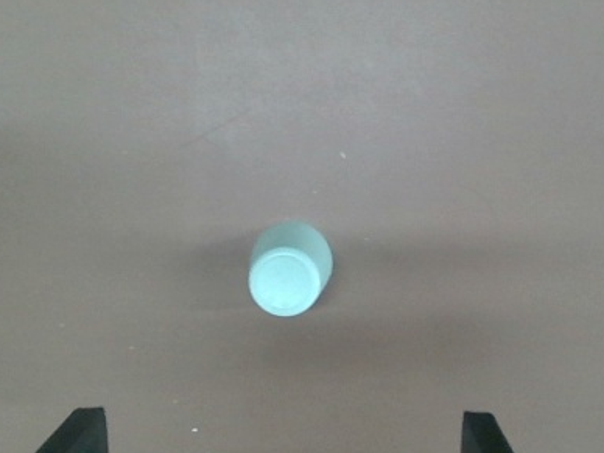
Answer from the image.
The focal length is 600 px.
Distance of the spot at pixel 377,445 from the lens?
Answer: I'd say 57.9 centimeters.
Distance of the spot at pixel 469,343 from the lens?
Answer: I'd say 56.0 centimeters.
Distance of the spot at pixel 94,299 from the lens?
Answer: I'd say 57.4 centimeters.
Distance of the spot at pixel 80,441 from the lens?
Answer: I'd say 13.7 centimeters.
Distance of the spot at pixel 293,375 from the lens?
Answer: I'd say 57.4 centimeters.
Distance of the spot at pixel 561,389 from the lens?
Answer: I'd say 56.2 centimeters.
